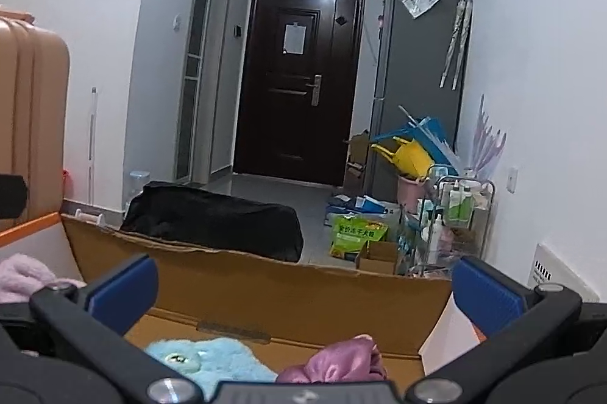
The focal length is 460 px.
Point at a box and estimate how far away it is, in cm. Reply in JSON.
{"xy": [378, 258], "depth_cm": 205.7}
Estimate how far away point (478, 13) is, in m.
2.451
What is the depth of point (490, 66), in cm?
208.2
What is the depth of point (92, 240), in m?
0.338
